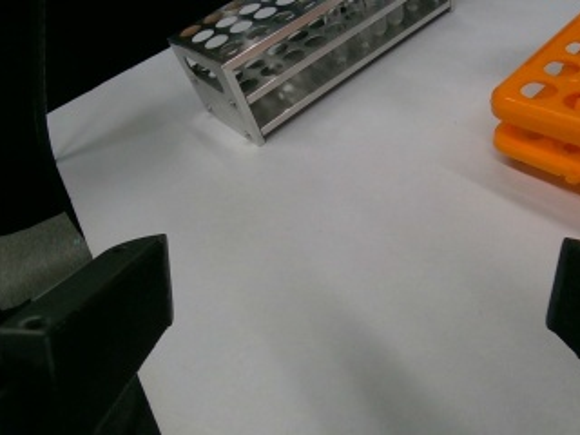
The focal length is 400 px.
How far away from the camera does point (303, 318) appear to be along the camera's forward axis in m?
0.209

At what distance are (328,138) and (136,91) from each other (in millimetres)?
282

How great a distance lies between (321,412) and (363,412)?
0.062 feet

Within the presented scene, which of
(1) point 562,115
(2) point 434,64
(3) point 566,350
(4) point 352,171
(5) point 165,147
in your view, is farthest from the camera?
(5) point 165,147

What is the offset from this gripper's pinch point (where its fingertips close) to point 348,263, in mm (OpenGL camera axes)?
(17, -20, -111)

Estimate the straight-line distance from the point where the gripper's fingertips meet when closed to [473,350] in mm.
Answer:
102

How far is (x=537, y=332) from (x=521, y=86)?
12.7cm

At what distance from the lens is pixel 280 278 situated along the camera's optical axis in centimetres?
23.1

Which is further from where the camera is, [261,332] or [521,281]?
[261,332]

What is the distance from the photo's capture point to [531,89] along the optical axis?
225 mm

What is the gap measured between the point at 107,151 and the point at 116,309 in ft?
1.206

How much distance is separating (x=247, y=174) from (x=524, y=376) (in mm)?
221

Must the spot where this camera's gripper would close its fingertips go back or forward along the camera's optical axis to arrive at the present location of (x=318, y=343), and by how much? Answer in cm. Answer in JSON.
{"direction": "forward", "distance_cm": 8.6}

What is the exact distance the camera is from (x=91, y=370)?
67 millimetres

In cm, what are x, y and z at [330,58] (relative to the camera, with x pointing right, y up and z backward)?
(3.6, 13.8, -34.1)

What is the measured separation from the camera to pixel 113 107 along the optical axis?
462mm

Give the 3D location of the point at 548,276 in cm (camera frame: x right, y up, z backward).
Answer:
(12.4, -2.8, -17.9)

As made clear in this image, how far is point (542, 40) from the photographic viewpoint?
0.987ft

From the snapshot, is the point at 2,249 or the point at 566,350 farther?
the point at 2,249

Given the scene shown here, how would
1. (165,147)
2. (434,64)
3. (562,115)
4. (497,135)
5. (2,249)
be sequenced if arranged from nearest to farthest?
1. (562,115)
2. (497,135)
3. (434,64)
4. (165,147)
5. (2,249)

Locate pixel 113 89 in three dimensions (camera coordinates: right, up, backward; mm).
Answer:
(-216, 157, -498)

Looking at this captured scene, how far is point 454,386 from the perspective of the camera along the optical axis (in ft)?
0.534

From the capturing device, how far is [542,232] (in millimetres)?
194

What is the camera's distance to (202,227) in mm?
283

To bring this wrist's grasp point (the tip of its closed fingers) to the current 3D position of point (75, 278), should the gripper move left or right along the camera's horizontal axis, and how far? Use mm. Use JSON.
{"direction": "left", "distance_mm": 56}

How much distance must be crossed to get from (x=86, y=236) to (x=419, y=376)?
0.879ft
